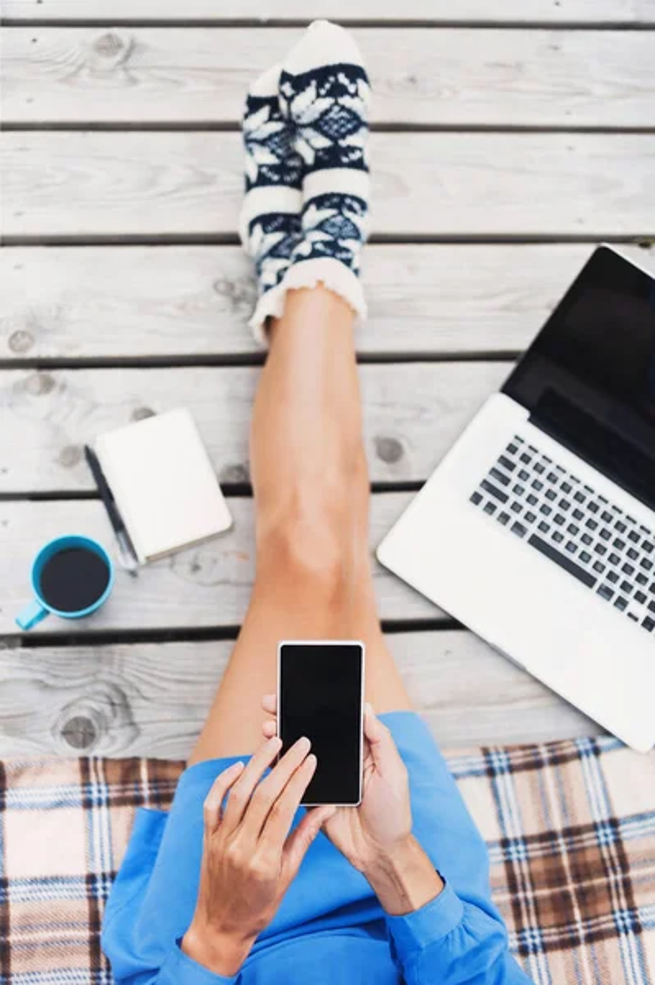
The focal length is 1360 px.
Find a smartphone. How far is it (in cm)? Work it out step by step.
Position in the image: (324, 713)
Edges: (312, 641), (338, 805)
Apparent span = √((338 − 312)² + (805 − 641)²) = 166 px
Actual span ≈ 14.5 cm
Distance from the camera = focal length × actual span / apparent span = 1360 × 14.5 / 166 = 118.8 cm
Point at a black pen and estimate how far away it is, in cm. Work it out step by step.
Position in the image: (112, 513)
Edges: (87, 445), (135, 572)
Apparent span = √((135 − 87)² + (572 − 445)²) = 136 px
Actual span ≈ 14.3 cm
Distance from the camera = focal length × actual span / apparent span = 1360 × 14.3 / 136 = 143.0 cm
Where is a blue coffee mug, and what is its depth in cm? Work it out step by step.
Position in the image: (36, 570)
Edges: (22, 627), (96, 540)
Apparent span = √((96 − 22)² + (627 − 540)²) = 114 px
Actual span ≈ 11.6 cm
Distance from the camera = focal length × actual span / apparent span = 1360 × 11.6 / 114 = 138.4 cm
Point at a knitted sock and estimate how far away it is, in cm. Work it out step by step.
Position in the image: (319, 173)
Edges: (263, 340), (332, 25)
Apparent span = √((332 − 263)² + (340 − 25)²) = 322 px
Actual span ≈ 36.3 cm
Distance from the camera = focal length × actual span / apparent span = 1360 × 36.3 / 322 = 153.3 cm
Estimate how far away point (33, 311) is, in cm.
150.5
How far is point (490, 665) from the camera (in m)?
1.456
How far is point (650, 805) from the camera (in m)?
1.423
